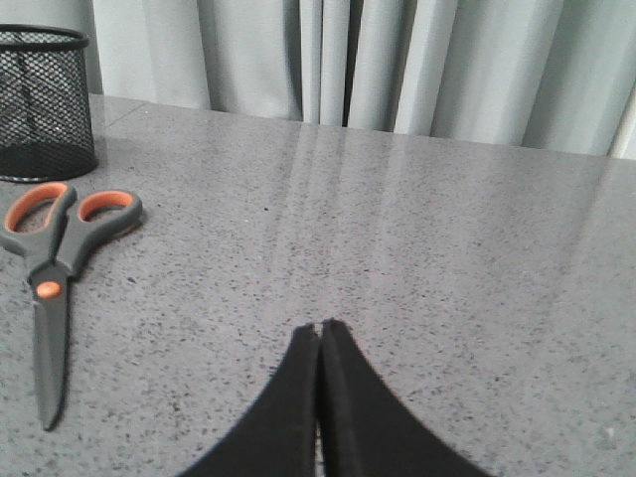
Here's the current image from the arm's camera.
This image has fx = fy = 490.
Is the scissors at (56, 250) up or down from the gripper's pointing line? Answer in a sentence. Shift down.
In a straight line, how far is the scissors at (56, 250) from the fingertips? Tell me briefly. Distance from the fingertips to the scissors at (56, 250): 20.9 cm.
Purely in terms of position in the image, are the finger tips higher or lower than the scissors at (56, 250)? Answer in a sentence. The finger tips are lower in the image.
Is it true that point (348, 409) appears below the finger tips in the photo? Yes.
